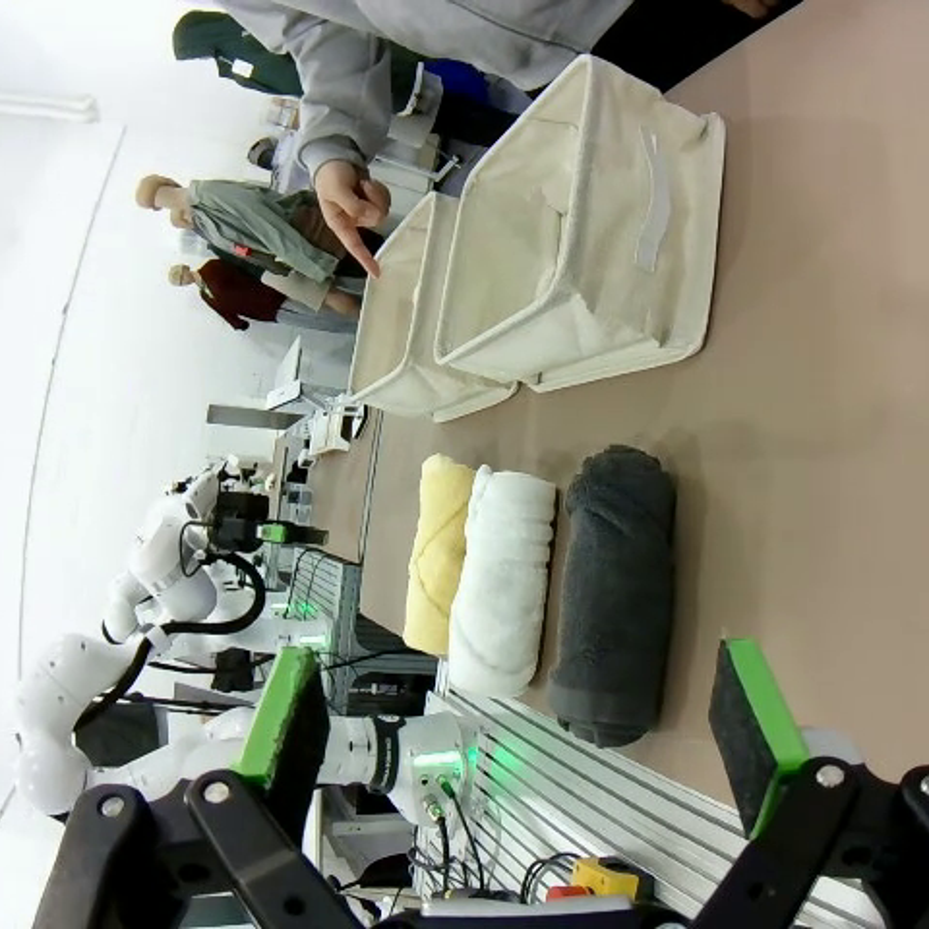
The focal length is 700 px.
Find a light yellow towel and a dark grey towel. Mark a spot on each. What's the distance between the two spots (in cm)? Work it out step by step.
Light yellow towel: pixel (438, 556), depth ≈ 77.1 cm
Dark grey towel: pixel (604, 688), depth ≈ 46.1 cm
Difference in the image plane ≈ 16.3 cm
Depth difference = 77.1 - 46.1 = 31.0 cm
Distance = √(difference in the image plane² + depth difference²) = √(16.3² + 31.0²) = 35.0 cm
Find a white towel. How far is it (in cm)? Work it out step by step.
Position in the image: (502, 591)
Edges: (486, 695), (517, 473)
Size in the image = √((517 - 486)² + (695 - 473)²) = 224 px
True size ≈ 20.7 cm
Depth = focal length · true size / size in the image = 700 · 20.7 / 224 = 64.7 cm
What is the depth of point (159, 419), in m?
4.623
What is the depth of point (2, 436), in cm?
399.2
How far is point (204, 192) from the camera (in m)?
2.369
